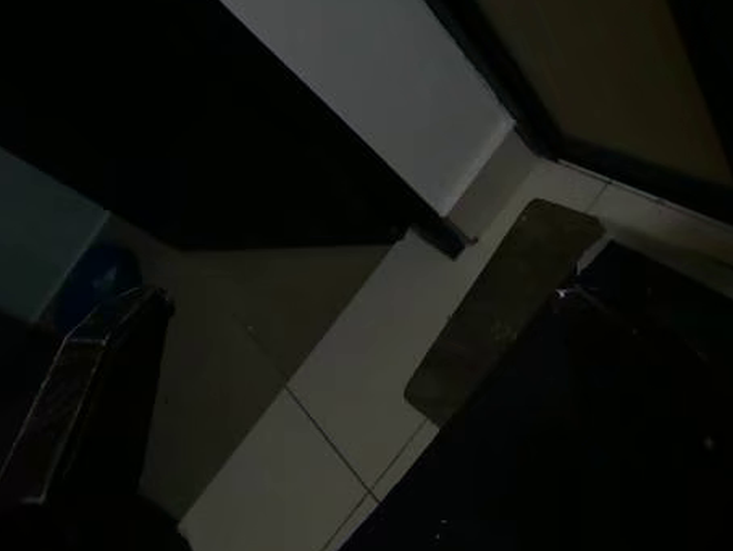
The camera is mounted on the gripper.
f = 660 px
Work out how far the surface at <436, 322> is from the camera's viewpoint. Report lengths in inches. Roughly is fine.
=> 43
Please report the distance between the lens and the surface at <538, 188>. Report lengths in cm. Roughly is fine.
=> 111
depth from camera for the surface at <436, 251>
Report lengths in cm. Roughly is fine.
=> 117
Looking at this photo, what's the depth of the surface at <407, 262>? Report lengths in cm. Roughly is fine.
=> 119
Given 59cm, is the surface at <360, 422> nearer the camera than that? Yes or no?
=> no
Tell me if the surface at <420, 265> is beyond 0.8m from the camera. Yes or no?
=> yes
